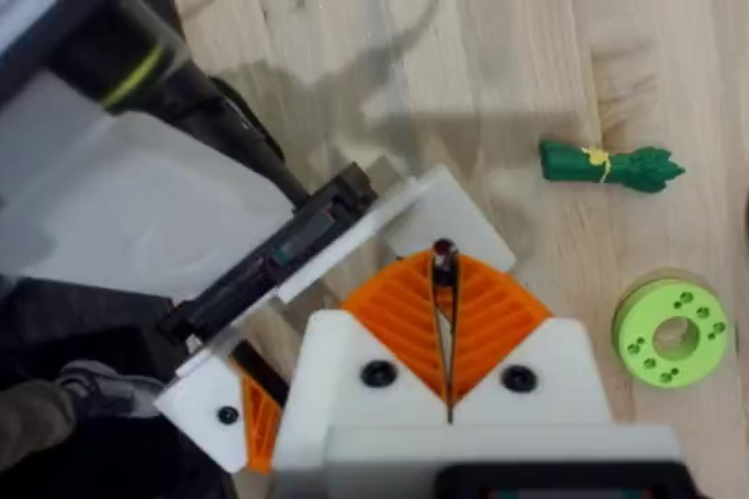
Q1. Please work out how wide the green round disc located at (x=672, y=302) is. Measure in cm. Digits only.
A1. 8.6

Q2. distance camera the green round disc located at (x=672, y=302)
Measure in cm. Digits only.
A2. 39.4

